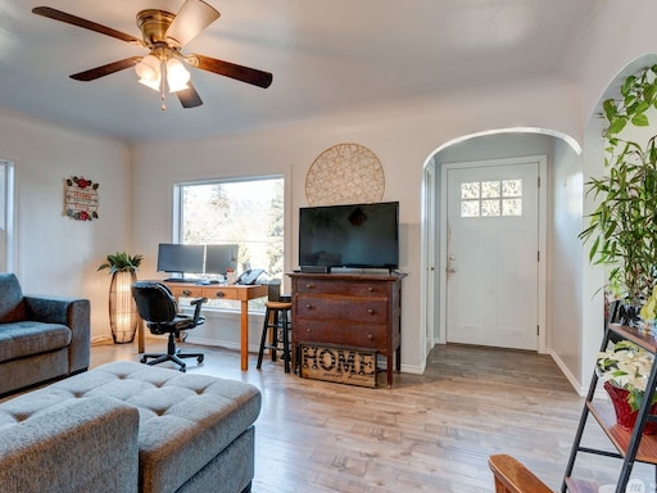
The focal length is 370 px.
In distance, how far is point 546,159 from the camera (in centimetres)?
398

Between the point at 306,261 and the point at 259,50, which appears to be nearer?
the point at 259,50

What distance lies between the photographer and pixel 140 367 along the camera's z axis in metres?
2.00

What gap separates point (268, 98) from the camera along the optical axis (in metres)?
3.09

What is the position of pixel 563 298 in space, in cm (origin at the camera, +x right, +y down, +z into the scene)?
(214, 47, 350)

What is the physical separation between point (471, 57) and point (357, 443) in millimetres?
2509

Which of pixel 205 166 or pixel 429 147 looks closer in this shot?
pixel 429 147

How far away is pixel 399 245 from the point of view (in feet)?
11.1

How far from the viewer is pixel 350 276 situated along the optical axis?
3.03 m

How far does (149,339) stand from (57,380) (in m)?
1.41

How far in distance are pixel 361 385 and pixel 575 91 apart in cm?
278

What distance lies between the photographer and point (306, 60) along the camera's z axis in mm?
2466

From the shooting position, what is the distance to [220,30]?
208 centimetres

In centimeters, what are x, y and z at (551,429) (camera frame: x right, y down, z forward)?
(136, 112, 238)

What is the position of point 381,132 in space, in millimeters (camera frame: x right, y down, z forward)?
(493, -1070, 3469)

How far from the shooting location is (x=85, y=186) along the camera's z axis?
4009 millimetres

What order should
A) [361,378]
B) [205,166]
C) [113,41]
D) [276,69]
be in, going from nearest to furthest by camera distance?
[113,41] → [276,69] → [361,378] → [205,166]

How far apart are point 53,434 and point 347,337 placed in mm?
2374

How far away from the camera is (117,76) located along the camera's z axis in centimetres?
267

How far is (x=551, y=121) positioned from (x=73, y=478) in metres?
3.45

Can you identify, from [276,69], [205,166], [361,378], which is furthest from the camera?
[205,166]

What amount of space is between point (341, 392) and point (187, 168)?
9.98 ft

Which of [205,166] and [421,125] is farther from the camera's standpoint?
[205,166]
